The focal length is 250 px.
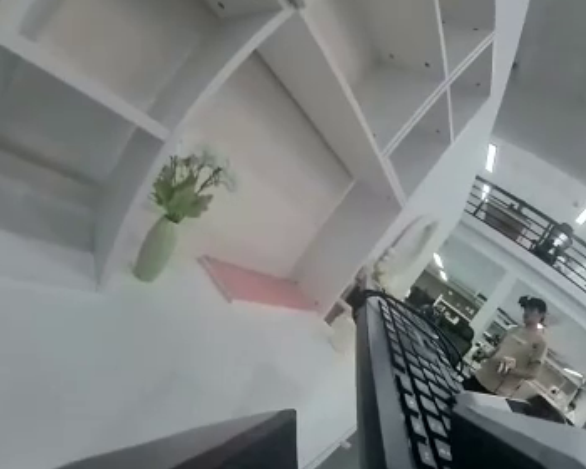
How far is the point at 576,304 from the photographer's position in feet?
7.563

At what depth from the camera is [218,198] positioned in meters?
0.697

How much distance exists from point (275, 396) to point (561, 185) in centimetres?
546.6

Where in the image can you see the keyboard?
[411,409]

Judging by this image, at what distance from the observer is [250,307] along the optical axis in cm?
64.5

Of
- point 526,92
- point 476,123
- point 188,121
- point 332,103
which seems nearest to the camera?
point 188,121

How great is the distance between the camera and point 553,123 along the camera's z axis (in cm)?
282.8

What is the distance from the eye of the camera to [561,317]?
8.310ft

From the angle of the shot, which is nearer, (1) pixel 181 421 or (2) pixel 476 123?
(1) pixel 181 421

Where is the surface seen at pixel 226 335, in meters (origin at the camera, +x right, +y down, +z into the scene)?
(-0.132, 0.185, 0.472)

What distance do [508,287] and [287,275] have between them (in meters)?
4.223

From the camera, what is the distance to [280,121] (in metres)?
0.693

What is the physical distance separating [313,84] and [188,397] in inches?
23.25

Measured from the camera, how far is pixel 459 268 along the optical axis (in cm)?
414.9

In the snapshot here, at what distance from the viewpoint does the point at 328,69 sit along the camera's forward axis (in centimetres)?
42.7

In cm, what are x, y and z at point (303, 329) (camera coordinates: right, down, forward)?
(2.2, 26.8, 70.2)

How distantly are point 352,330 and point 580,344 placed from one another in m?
5.050

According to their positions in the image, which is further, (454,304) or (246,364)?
(454,304)
